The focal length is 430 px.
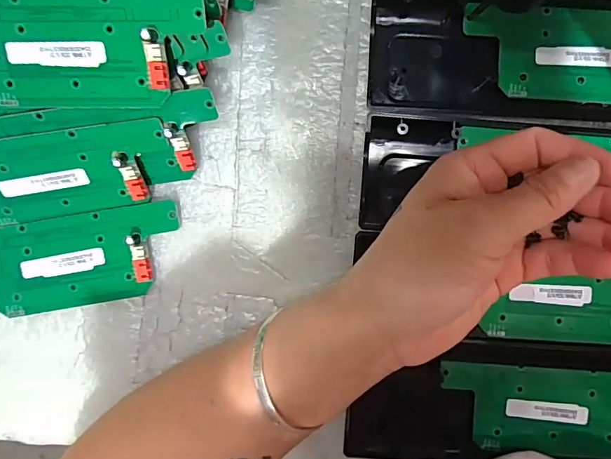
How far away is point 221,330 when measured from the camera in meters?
0.278

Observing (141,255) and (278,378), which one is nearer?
(278,378)

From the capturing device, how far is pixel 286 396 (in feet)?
0.626

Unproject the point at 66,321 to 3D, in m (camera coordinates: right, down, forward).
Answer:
(-0.142, 0.054, 0.284)

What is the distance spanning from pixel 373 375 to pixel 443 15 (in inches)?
7.99

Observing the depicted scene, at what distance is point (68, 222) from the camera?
27.3 centimetres

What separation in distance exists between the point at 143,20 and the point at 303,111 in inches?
3.72

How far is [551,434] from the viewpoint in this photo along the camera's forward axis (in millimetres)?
251

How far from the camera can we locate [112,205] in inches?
10.57

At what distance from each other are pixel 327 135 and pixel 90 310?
17.7 cm

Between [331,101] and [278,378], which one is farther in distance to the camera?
[331,101]

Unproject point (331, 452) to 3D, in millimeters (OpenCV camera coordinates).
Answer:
(18, 137, 279)

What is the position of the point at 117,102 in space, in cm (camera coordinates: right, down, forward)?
(-9.7, -6.8, 23.4)

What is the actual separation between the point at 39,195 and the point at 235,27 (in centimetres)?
14.9

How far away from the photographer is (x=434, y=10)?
0.237 m

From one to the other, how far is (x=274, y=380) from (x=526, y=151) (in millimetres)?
146

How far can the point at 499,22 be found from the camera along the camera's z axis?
0.751ft

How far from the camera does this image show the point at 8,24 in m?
0.224

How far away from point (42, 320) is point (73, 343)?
0.024m

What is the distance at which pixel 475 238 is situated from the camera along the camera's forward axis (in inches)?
6.00

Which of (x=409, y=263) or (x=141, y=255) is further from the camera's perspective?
(x=141, y=255)

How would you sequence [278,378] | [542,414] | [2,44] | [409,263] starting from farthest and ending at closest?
[542,414] > [2,44] > [278,378] > [409,263]

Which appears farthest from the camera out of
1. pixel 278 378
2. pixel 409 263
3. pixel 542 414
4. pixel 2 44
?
pixel 542 414
